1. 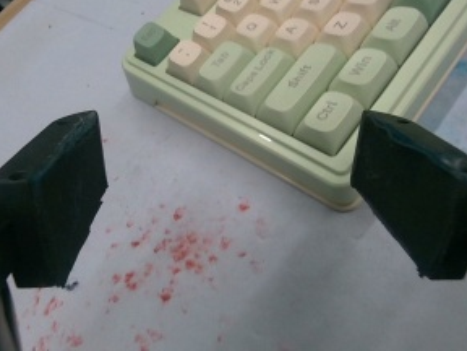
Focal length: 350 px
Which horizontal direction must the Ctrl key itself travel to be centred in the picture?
Left.
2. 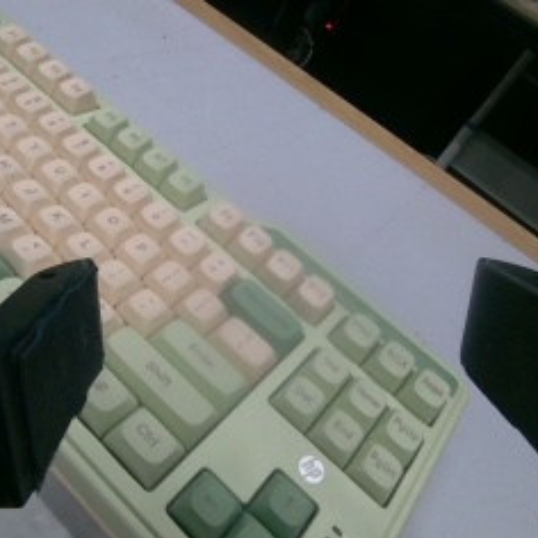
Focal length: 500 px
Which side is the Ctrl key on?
Left.
